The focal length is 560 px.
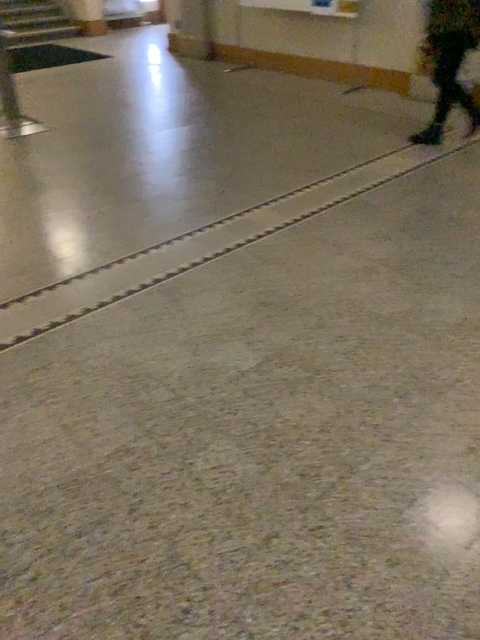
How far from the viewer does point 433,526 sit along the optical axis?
5.46 feet

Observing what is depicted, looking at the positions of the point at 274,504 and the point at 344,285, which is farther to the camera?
the point at 344,285

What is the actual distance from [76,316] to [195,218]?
1191mm

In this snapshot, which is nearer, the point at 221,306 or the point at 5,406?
the point at 5,406

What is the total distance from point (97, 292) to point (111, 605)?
1633 mm

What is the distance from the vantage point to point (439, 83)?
4237mm

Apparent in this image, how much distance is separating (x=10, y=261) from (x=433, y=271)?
230 centimetres

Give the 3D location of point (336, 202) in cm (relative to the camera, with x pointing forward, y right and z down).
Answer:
(369, 63, -77)

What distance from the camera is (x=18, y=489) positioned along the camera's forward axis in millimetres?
1796

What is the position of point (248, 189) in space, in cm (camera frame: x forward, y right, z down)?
(391, 6, -91)

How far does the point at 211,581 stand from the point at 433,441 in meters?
0.90

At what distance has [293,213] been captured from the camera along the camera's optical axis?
11.7 ft

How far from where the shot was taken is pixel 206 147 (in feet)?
15.4

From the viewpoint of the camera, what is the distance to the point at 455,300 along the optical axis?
2685 mm

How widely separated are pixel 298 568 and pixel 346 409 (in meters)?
0.67

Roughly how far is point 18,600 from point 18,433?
639 millimetres

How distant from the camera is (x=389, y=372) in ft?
7.36

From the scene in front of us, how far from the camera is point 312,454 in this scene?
74.9 inches

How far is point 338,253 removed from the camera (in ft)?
10.2

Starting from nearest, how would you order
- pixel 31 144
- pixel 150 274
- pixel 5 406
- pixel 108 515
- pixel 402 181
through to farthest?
1. pixel 108 515
2. pixel 5 406
3. pixel 150 274
4. pixel 402 181
5. pixel 31 144

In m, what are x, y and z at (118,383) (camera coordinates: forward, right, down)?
(2.22, -0.48, 0.25)

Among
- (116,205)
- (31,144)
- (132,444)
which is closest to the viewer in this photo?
(132,444)

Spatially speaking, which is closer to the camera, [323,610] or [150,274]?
[323,610]
